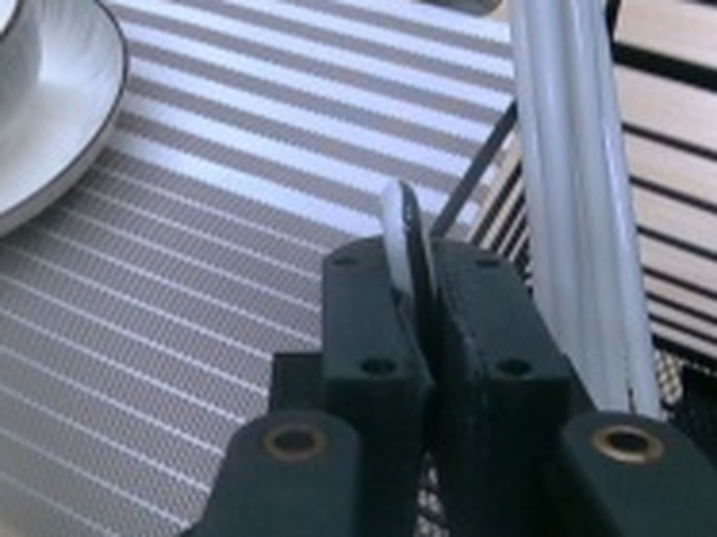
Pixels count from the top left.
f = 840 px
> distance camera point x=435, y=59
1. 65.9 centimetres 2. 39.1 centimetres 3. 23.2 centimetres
2
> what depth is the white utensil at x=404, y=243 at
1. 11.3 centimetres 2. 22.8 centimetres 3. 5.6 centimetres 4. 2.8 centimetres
1
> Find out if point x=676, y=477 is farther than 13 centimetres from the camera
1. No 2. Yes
1
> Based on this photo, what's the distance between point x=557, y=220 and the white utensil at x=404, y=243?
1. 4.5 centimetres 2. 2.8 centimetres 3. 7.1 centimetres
3
